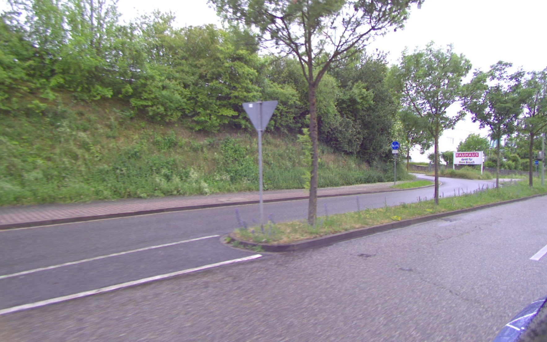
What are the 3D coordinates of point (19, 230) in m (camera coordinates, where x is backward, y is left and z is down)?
(-6.67, 5.57, 1.25)

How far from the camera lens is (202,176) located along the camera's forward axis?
1504 cm

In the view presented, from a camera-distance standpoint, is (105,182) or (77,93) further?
(77,93)

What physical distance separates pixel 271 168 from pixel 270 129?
351 cm

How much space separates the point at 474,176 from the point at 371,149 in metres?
16.6

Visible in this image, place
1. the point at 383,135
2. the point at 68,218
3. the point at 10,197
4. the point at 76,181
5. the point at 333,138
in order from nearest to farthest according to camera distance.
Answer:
1. the point at 68,218
2. the point at 10,197
3. the point at 76,181
4. the point at 333,138
5. the point at 383,135

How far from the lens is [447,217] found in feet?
35.9

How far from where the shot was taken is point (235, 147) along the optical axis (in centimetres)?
1691

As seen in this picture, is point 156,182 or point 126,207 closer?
point 126,207

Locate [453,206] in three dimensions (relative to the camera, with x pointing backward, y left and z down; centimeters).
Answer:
(-1227, -710, 135)

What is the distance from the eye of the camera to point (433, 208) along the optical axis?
11517 millimetres

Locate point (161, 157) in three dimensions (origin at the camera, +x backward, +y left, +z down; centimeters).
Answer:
(-1335, 490, -55)

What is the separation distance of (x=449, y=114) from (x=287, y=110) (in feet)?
33.0

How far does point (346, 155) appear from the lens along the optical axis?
2496 cm

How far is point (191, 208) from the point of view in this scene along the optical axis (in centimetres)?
1022

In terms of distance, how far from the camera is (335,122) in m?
23.0

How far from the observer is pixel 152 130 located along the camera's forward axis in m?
14.6

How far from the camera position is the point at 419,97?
12281 mm

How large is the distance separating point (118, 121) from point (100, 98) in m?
1.25

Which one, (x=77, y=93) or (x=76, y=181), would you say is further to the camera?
(x=77, y=93)

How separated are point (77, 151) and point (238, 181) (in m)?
6.85

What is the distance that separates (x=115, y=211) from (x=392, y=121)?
919 inches

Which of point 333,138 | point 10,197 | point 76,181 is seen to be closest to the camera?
point 10,197
